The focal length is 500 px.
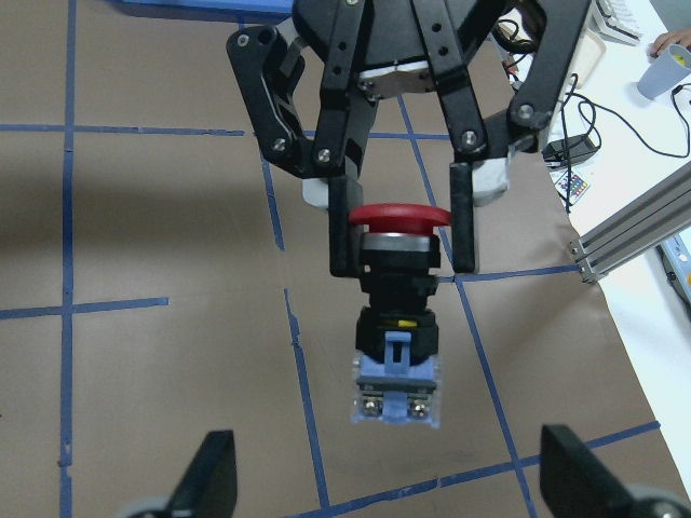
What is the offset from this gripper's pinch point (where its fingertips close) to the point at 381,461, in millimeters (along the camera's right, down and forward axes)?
(26, 165, 392)

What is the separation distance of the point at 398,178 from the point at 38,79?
19.49 inches

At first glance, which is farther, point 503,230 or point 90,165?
point 503,230

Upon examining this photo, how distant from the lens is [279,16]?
2.654 ft

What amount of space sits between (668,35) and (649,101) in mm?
222

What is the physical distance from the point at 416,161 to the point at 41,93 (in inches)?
20.16

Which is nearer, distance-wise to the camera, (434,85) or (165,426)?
(434,85)

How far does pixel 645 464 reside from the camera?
2.109ft

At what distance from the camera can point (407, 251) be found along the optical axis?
177mm

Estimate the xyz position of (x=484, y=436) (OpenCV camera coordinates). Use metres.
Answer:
(0.163, 0.212, 0.599)

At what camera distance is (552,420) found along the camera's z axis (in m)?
0.635

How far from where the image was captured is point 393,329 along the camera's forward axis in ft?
0.567

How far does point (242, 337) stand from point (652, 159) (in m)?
0.918

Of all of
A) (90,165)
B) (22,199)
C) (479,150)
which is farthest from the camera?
(90,165)

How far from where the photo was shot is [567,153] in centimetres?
92.1

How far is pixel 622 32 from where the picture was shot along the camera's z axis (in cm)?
117.3

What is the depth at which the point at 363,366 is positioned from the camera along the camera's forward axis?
173 millimetres

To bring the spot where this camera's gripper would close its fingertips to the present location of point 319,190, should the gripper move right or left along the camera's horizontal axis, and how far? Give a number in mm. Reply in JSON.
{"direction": "left", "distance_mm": 23}

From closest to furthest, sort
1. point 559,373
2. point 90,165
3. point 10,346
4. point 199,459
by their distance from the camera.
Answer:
point 199,459 → point 10,346 → point 90,165 → point 559,373

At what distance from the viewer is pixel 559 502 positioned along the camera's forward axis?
0.435 ft

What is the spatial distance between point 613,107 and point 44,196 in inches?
41.89

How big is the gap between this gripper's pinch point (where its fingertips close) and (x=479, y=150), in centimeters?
10.2

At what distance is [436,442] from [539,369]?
0.603 feet

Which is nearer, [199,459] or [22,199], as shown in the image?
[199,459]

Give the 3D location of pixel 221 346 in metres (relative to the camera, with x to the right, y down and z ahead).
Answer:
(-0.140, 0.098, 0.558)

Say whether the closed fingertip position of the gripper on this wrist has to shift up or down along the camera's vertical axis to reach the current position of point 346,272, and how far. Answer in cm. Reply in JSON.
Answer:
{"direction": "up", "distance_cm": 5.3}

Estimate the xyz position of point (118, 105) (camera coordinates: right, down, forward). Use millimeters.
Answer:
(-301, -202, 657)
